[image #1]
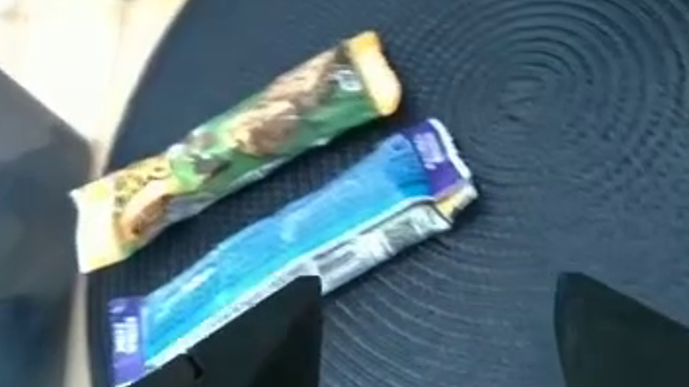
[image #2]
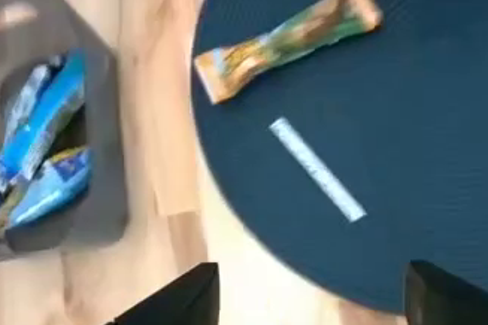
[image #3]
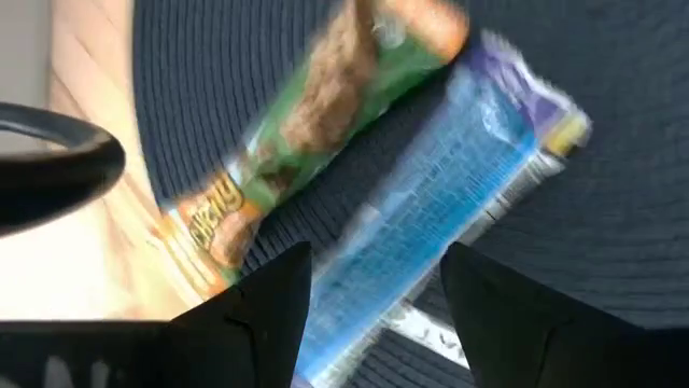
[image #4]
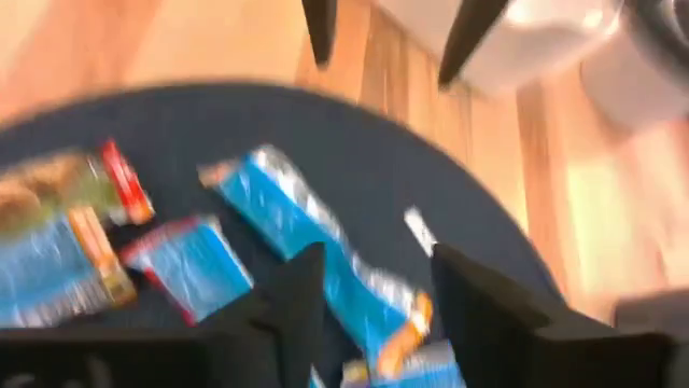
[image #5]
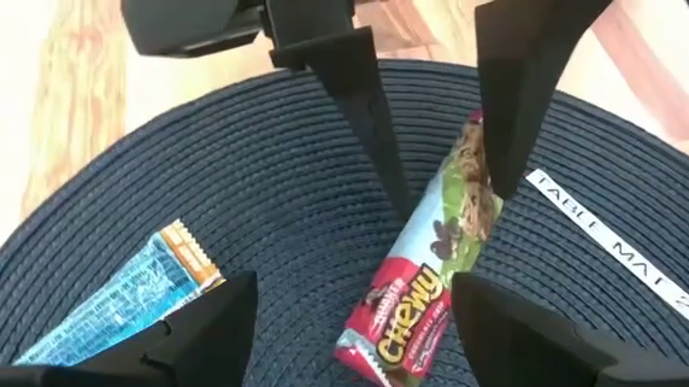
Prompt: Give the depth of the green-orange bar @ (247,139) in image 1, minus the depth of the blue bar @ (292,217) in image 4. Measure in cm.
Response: 4.9

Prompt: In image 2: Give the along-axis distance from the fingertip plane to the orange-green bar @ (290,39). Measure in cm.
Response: 28.6

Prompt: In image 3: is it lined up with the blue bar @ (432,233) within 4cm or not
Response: yes

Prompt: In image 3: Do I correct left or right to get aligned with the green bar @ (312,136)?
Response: left

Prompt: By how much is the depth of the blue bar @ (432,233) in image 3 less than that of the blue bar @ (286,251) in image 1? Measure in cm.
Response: 8.8

